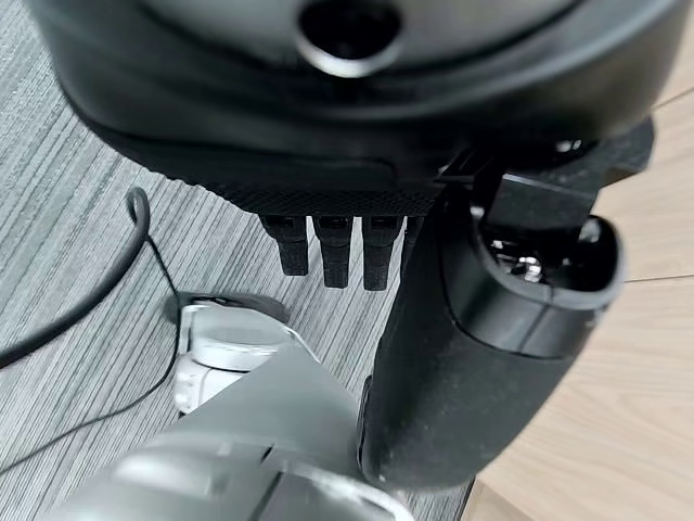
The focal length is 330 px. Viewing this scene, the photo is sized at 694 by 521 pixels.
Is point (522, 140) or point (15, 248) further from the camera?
point (15, 248)

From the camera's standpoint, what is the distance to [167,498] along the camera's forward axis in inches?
4.23

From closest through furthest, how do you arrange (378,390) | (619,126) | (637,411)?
(619,126), (378,390), (637,411)

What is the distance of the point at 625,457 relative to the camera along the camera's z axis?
1.435ft

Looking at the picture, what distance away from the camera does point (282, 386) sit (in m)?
0.19

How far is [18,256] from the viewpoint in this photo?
0.47 metres

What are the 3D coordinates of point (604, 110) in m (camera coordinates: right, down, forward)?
(0.033, -0.022, 0.044)

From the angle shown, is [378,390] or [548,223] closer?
[548,223]

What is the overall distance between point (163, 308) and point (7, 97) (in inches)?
14.98

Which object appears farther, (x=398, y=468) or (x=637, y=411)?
(x=637, y=411)

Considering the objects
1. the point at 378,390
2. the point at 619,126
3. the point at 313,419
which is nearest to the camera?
the point at 619,126

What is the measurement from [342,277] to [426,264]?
0.453 ft

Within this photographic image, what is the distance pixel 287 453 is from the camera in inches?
4.89

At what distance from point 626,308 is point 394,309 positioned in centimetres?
61.1

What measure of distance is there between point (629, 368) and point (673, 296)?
0.12 meters

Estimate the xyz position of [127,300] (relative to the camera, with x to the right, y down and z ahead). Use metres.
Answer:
(-0.360, 0.042, 0.506)

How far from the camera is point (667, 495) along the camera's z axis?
14.73 inches

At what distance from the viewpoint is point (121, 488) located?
0.11 m

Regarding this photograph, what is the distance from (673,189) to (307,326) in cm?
65.6

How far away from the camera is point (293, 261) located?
177 millimetres

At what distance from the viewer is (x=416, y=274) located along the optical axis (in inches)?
2.46

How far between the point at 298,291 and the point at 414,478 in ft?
1.68

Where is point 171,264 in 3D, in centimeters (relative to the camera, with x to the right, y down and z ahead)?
(-30.2, -1.4, 52.4)
